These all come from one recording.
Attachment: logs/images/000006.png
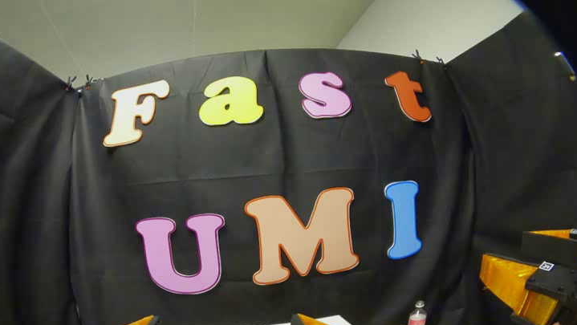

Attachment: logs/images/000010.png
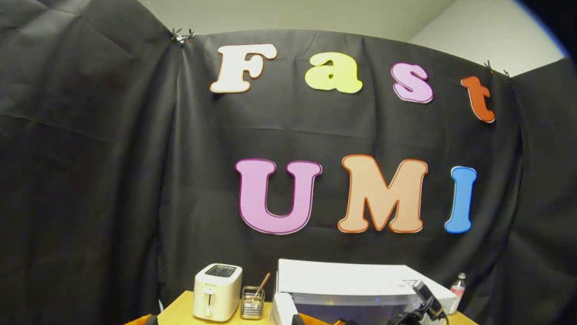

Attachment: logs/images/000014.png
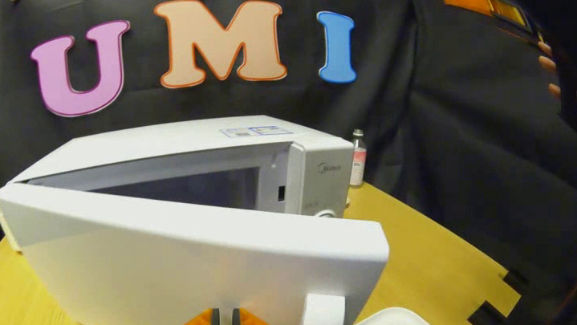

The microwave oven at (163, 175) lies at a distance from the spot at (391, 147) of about 95 centimeters.
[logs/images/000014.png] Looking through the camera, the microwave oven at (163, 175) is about 24 centimeters away.
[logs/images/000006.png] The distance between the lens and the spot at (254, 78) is 94 centimeters.
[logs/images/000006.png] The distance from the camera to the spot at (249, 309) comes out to 66 centimeters.
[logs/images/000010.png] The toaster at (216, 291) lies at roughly 59 centimeters from the camera.
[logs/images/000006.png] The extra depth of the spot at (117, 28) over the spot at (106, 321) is 85 centimeters.
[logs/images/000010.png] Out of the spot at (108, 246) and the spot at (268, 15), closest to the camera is the spot at (108, 246).
